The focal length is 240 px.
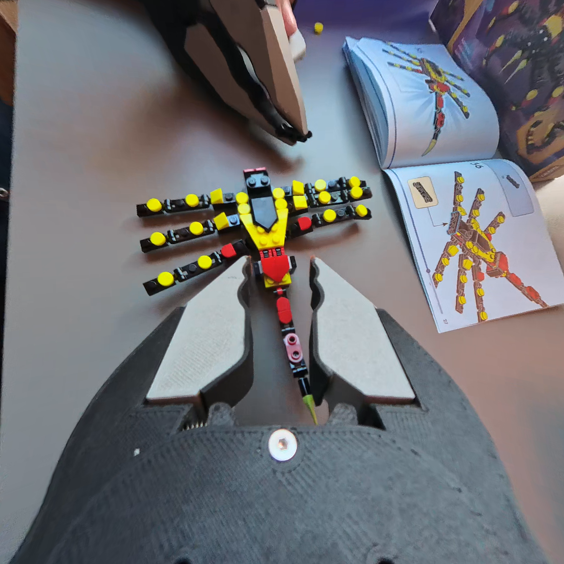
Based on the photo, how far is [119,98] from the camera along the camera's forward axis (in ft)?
0.610

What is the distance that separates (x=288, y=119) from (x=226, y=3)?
2.61 inches

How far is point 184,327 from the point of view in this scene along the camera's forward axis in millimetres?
84

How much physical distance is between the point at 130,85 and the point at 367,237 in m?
0.223

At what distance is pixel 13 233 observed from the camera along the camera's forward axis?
0.152 meters

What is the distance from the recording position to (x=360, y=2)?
242mm

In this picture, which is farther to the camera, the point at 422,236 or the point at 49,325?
the point at 422,236

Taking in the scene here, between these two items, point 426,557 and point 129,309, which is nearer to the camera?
point 426,557

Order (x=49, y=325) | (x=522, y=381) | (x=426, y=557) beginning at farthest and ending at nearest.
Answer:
(x=522, y=381), (x=49, y=325), (x=426, y=557)

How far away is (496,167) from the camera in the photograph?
18.8 cm

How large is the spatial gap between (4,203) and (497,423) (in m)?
0.379

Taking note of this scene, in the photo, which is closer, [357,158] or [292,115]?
[292,115]

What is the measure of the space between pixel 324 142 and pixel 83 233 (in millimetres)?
190

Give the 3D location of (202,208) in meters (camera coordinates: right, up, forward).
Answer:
(-0.055, 0.050, 0.164)

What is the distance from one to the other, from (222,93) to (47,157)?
0.432 ft

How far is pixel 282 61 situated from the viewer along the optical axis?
0.469ft

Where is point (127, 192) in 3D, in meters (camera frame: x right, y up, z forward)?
(-0.109, 0.063, 0.167)

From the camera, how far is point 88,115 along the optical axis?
179mm

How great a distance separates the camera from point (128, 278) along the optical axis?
153 millimetres

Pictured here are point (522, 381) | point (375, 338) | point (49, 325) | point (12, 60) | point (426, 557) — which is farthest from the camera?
point (12, 60)

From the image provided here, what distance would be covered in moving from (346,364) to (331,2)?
0.348m

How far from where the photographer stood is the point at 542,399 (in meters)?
0.160

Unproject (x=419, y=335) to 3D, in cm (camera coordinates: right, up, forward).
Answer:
(9.4, -3.7, 16.3)
